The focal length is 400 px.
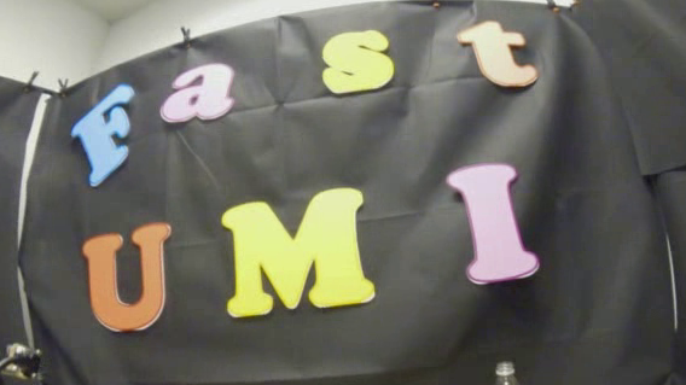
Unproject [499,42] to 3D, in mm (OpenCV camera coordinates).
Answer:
(415, -515, 980)

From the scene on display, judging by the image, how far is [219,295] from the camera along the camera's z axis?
2.687 feet

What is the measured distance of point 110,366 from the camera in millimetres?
762

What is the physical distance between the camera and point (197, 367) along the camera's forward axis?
2.478 ft

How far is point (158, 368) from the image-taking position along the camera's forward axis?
75.7 centimetres

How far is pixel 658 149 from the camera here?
0.723m

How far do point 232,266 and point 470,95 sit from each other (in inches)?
28.79

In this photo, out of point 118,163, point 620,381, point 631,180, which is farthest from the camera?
point 118,163

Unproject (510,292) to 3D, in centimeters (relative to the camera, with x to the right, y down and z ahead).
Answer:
(35.9, 23.2, 75.5)

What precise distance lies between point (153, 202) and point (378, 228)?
0.570 m

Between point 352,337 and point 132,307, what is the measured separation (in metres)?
0.546

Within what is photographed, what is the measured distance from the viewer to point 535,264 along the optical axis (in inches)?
30.13

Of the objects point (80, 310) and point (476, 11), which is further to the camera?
point (476, 11)

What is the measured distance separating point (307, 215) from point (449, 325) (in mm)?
408

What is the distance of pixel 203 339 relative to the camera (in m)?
0.782

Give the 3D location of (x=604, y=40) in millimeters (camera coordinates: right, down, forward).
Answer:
(710, -572, 868)

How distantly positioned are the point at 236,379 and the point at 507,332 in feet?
2.009

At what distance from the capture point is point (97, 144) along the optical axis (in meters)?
0.999

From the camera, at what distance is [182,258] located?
0.851m

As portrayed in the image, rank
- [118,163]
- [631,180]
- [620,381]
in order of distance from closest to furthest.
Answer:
[620,381] < [631,180] < [118,163]

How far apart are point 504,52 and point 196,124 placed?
848mm

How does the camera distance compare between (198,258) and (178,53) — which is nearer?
(198,258)

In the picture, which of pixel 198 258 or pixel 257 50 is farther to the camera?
pixel 257 50
